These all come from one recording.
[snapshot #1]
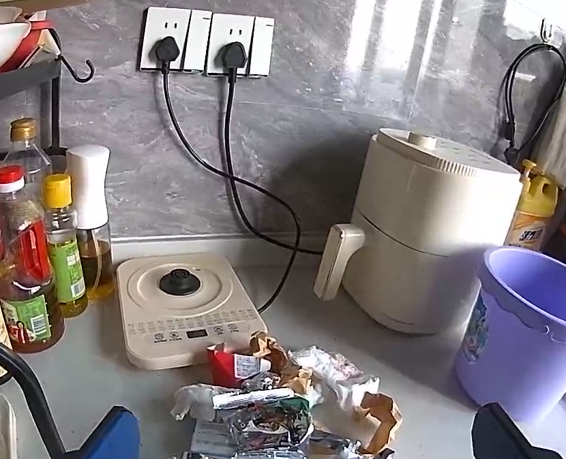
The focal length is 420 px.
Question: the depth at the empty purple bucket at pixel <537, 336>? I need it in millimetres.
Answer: 351 millimetres.

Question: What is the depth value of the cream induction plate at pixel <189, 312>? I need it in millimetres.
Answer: 500 millimetres.

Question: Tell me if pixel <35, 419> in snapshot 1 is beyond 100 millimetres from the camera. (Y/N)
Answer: Y.

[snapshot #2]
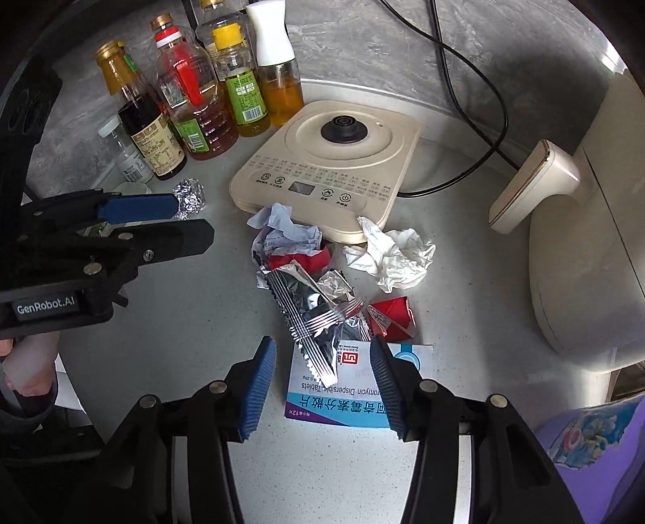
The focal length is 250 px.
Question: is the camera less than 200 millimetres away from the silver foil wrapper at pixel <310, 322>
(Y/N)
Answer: Y.

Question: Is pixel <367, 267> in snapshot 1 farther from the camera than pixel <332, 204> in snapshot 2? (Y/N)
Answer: Y.

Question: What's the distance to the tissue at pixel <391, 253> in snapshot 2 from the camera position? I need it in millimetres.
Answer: 199 millimetres.

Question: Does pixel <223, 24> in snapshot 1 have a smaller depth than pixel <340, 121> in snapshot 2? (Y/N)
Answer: N.

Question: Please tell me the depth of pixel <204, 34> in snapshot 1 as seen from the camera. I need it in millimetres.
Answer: 507 millimetres.

